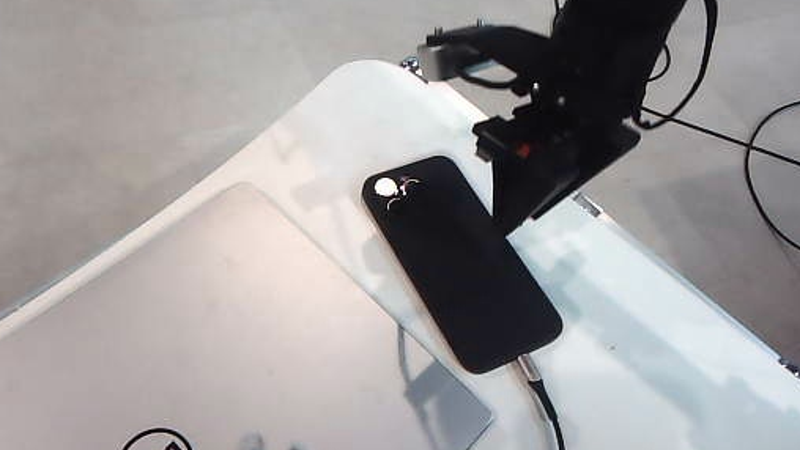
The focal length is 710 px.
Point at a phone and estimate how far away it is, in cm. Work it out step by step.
Pixel: (462, 261)
Opposite edges: (402, 168), (519, 354)
Span in pixels = √((519 − 402)² + (354 − 168)²) = 220 px
Real span ≈ 16.1 cm
Depth = focal length × real span ÷ span in pixels = 710 × 16.1 ÷ 220 = 52.0 cm
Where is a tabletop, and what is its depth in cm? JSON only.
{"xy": [674, 364], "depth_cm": 48.8}
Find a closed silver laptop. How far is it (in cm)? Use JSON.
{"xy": [156, 397], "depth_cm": 40.2}
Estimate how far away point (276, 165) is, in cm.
53.5
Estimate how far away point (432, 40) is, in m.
0.467
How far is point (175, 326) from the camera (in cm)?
42.8
